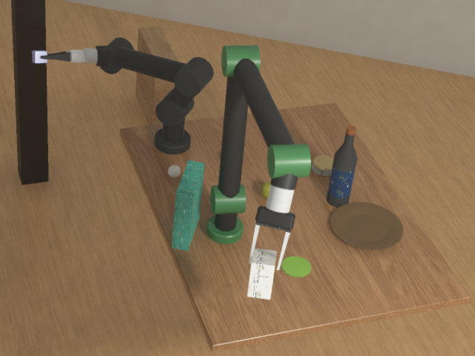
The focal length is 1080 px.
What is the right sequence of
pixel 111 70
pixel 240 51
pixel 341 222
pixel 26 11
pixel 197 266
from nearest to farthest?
1. pixel 240 51
2. pixel 197 266
3. pixel 341 222
4. pixel 111 70
5. pixel 26 11

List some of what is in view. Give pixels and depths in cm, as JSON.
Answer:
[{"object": "bottle", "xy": [343, 171], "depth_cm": 354.3}, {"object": "can", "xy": [322, 165], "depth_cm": 375.3}]

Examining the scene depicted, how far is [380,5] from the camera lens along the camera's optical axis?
19.764 feet

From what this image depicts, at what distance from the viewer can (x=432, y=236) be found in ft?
16.471

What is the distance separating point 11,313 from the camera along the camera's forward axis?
439.4 cm

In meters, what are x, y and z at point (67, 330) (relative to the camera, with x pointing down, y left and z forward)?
(0.613, 0.685, 4.349)

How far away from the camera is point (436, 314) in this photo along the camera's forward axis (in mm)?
4620

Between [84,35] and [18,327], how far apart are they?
7.501ft

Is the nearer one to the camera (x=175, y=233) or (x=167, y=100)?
(x=175, y=233)

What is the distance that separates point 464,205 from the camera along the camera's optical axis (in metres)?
5.227

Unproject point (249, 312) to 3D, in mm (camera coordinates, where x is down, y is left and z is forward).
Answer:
(399, -36, 3208)

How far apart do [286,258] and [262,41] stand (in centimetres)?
304.0

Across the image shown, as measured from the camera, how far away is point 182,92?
361.2 cm

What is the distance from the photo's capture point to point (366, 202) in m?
3.646

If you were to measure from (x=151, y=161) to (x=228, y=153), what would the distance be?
551 mm

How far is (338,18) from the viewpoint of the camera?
6.127 metres

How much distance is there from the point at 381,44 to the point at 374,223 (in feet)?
9.079

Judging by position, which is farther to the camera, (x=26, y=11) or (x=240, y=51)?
(x=26, y=11)
